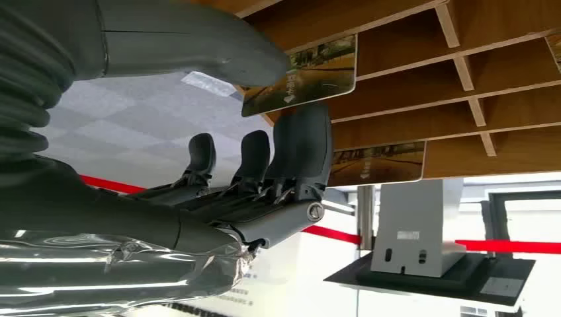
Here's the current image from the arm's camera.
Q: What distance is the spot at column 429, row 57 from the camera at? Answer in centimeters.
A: 11.1
